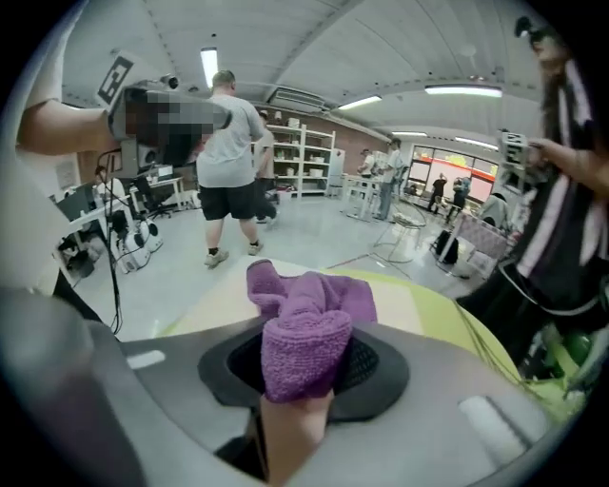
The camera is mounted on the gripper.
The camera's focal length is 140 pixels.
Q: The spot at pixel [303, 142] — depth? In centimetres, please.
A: About 319.7 centimetres from the camera.
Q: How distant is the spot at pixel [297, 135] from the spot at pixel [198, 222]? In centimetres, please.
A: roughly 335.0 centimetres
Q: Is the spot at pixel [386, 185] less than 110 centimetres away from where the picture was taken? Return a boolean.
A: False
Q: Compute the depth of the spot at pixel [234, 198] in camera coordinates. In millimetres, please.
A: I'd estimate 1072 millimetres.
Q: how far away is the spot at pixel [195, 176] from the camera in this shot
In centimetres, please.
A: It's 289.3 centimetres away.
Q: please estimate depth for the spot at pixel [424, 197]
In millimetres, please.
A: Around 4438 millimetres.
